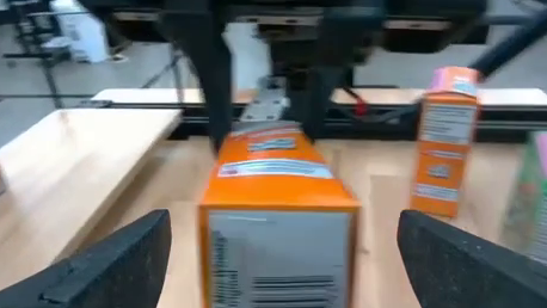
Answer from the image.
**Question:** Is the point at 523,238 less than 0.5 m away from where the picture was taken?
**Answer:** yes

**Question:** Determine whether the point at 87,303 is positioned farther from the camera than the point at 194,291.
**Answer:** no

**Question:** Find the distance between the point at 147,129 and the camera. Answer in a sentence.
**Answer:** The image puts the point at 147,129 at a depth of 0.476 m.

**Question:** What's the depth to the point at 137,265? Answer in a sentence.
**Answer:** The image puts the point at 137,265 at a depth of 0.081 m.

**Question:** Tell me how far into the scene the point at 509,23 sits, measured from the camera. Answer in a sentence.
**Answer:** The point at 509,23 has a depth from the camera of 0.770 m.

